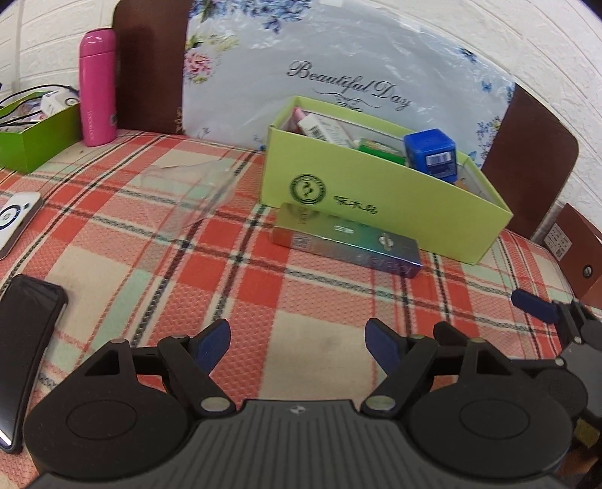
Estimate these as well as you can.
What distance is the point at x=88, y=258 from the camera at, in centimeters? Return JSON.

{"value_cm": 19.3}

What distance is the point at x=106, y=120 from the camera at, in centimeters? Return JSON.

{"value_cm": 32.5}

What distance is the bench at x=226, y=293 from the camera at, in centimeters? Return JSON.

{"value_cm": 20.7}

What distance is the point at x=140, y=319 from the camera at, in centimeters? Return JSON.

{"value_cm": 17.4}

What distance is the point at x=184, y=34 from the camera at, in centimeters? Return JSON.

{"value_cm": 28.0}

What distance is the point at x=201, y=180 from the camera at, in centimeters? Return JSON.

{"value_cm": 29.8}

